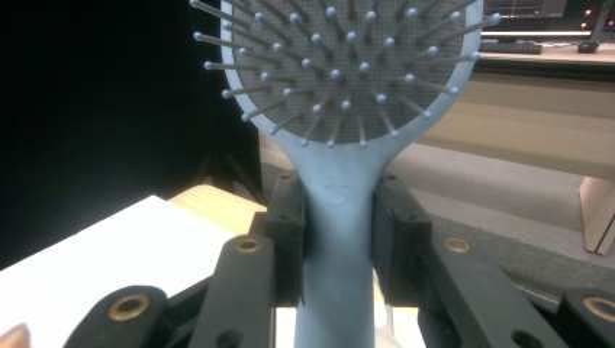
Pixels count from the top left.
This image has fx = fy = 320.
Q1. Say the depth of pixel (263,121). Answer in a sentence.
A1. Pixel (263,121) appears at a camera distance of 3.5 inches.

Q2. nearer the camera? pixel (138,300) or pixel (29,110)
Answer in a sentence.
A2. Pixel (138,300) and pixel (29,110) differ in depth, and the closer of them is pixel (138,300).

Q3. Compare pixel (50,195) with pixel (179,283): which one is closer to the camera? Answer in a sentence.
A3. Between pixel (50,195) and pixel (179,283), the one more in the foreground is pixel (179,283).

